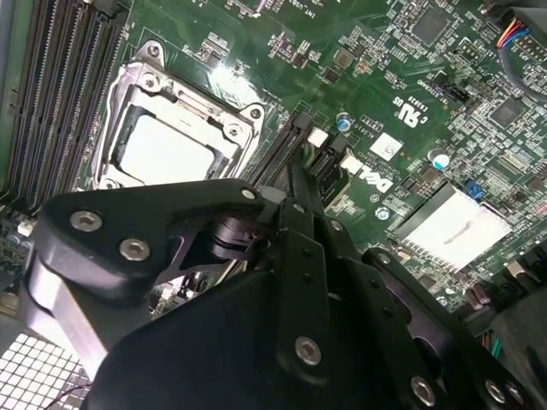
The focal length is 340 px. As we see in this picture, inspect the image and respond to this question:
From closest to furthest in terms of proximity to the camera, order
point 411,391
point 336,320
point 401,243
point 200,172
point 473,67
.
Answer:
point 411,391, point 336,320, point 473,67, point 200,172, point 401,243

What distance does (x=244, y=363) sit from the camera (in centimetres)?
6.3

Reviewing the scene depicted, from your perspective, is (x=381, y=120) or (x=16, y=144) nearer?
(x=381, y=120)

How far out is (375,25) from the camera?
14.5cm

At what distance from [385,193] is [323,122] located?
0.183 ft

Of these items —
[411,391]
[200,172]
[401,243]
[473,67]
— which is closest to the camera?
[411,391]

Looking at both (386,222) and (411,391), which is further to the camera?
(386,222)

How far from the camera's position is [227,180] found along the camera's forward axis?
11.6cm

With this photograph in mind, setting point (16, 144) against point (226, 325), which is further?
point (16, 144)

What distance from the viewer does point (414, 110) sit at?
0.164 meters

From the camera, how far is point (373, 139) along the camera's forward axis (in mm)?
174

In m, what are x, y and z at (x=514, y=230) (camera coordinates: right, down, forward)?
(0.143, 0.016, 0.197)

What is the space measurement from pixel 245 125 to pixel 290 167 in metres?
0.035

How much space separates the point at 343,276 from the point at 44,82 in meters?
0.173

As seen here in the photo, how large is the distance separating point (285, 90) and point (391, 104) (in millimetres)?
52

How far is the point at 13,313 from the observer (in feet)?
0.774

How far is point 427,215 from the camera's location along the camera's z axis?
0.188 m

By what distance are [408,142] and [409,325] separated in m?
0.102

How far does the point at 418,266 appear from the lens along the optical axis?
218 mm

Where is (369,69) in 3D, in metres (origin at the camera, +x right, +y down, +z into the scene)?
(0.045, -0.062, 0.156)

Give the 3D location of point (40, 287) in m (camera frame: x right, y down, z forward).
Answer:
(-0.049, 0.018, 0.071)

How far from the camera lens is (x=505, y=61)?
14.8 cm

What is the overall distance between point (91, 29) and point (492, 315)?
10.81 inches
